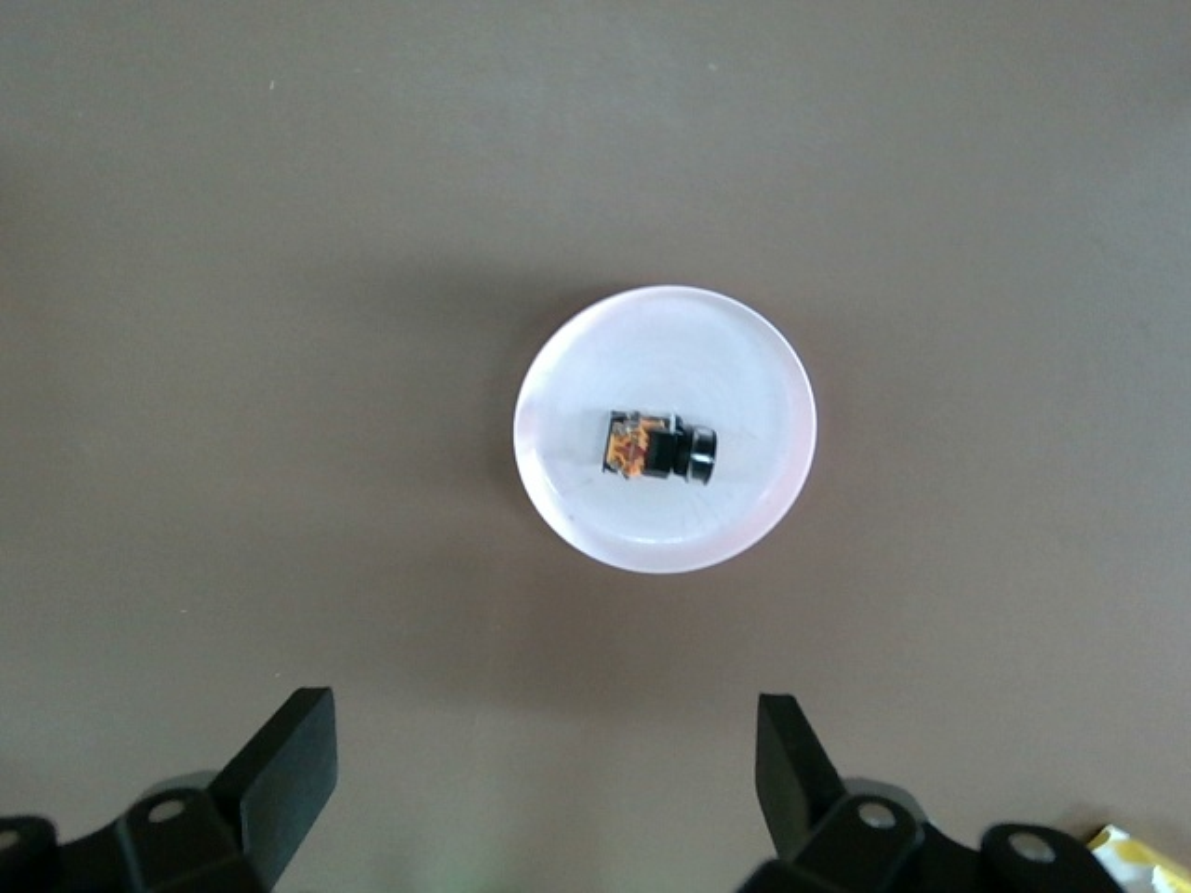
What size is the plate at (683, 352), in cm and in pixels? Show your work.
Physical size ≈ 18.6 cm
Edge pixels: (514, 428), (816, 428)
Size in pixels = 816 - 514 = 302 px
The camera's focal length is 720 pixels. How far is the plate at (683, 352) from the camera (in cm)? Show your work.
Depth = focal length × physical size / size in pixels = 720 × 18.6 / 302 = 44.3 cm
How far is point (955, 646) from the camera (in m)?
0.514
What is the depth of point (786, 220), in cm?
41.5
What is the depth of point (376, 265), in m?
0.421
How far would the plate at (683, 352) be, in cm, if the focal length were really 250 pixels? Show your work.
Depth = focal length × physical size / size in pixels = 250 × 18.6 / 302 = 15.4 cm
